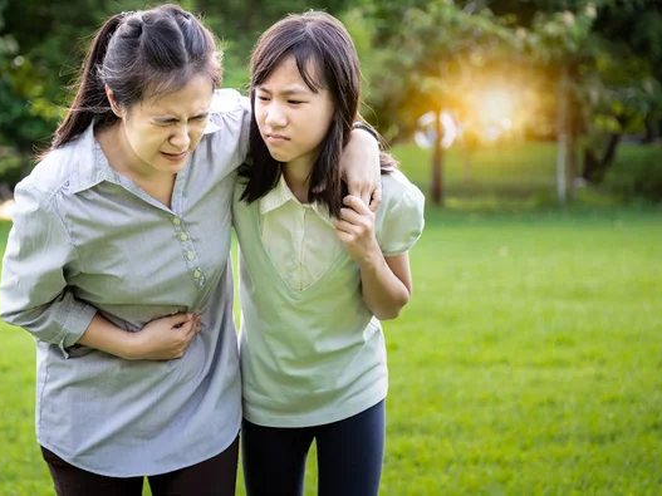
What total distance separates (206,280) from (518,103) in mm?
13822

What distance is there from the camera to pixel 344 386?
2234 millimetres

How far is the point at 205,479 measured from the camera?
212cm

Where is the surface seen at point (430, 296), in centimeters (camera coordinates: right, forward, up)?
(80, 726, -40)

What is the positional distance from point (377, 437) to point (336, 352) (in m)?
0.26

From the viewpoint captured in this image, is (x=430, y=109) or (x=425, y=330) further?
(x=430, y=109)

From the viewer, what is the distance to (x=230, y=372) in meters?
2.21

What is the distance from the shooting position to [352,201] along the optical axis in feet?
6.82

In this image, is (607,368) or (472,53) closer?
(607,368)

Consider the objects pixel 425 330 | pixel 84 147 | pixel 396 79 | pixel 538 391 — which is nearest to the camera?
pixel 84 147

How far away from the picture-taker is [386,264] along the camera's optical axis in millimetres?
2187

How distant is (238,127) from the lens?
2.24 meters

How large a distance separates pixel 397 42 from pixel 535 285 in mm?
7958

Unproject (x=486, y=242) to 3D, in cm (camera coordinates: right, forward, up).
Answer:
(182, 1050, 6)

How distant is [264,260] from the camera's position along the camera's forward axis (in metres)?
2.21

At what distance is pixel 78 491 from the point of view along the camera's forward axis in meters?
2.07

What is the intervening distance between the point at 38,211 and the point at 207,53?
504 millimetres

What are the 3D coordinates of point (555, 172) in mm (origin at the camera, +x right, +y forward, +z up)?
(4495, 17941, 1507)

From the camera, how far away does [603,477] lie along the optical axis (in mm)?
3659

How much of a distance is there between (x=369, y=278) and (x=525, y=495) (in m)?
1.77

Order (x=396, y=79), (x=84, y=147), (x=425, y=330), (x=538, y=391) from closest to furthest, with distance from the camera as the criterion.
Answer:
(x=84, y=147), (x=538, y=391), (x=425, y=330), (x=396, y=79)

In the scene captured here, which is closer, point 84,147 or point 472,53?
point 84,147

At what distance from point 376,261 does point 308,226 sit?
196mm
